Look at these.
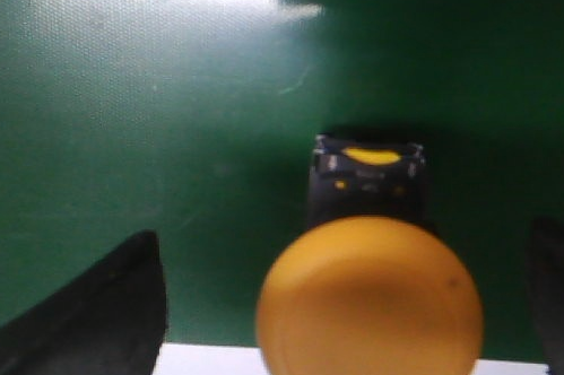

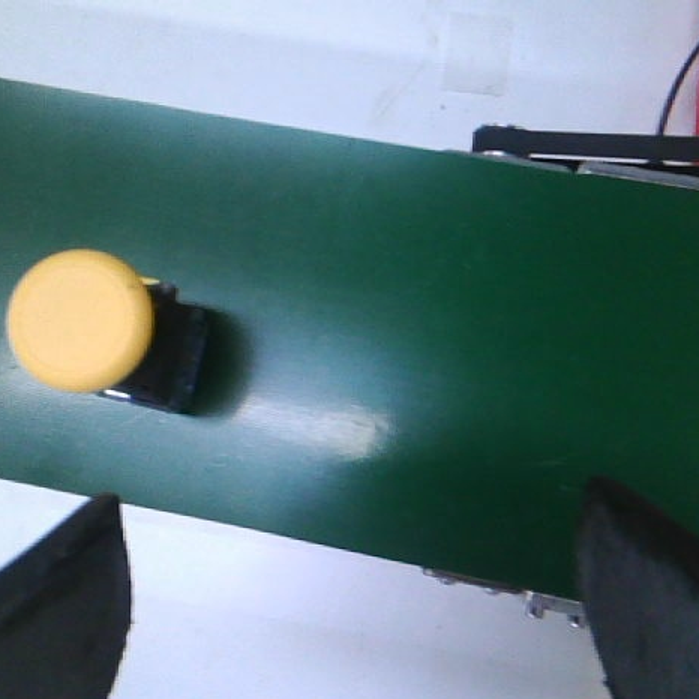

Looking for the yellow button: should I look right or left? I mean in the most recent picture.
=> left
